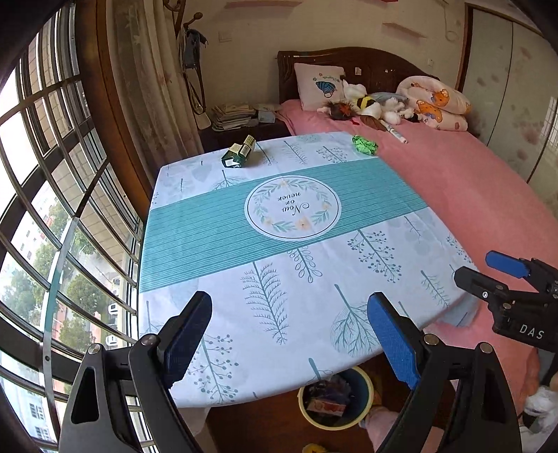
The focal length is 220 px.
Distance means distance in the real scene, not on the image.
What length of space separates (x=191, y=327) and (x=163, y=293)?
12.42 inches

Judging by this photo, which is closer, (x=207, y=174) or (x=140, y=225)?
(x=207, y=174)

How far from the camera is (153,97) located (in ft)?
2.36

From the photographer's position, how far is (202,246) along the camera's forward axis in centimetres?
40.6

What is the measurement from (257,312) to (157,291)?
193mm

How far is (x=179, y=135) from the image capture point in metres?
0.96

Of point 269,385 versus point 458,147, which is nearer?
point 269,385

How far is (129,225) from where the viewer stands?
779 mm

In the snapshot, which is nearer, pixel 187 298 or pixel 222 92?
pixel 187 298

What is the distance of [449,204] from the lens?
0.66 metres

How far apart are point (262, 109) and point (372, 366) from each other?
5.139ft

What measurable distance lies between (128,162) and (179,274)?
67.3 cm

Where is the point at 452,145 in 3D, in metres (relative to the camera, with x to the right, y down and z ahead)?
(1.185, -0.584, 1.069)

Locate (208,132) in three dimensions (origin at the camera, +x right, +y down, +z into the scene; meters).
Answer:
(-0.430, -0.567, 1.180)

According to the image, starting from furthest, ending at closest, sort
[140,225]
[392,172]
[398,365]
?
[140,225]
[392,172]
[398,365]

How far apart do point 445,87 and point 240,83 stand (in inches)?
61.60

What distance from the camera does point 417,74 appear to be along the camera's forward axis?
1.36 meters

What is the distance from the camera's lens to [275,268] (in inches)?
14.46

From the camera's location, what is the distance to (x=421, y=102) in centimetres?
128.6

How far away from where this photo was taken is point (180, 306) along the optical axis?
32.4 cm

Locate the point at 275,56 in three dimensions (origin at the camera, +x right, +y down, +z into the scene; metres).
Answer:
(-0.039, -1.246, 1.226)

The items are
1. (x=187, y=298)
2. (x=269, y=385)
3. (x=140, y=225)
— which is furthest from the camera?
(x=140, y=225)

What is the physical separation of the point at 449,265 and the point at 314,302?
0.30 m
